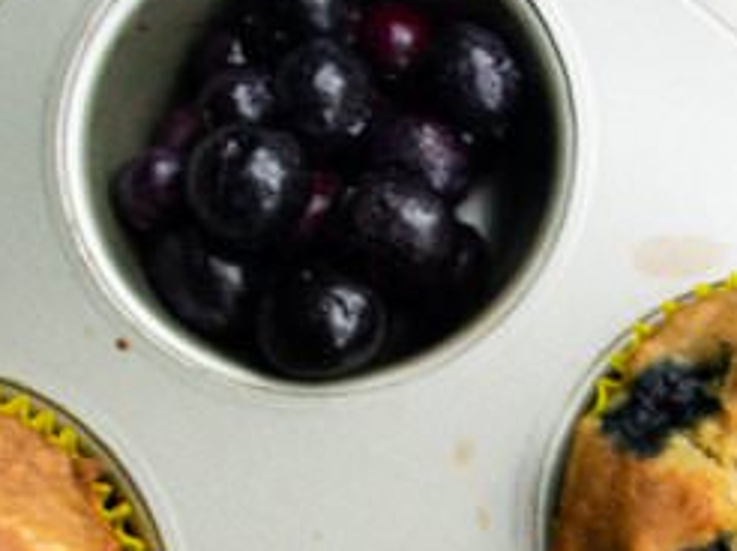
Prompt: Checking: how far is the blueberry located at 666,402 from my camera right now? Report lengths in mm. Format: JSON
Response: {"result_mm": 430}

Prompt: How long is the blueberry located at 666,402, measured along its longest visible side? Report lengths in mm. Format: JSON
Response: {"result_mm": 20}

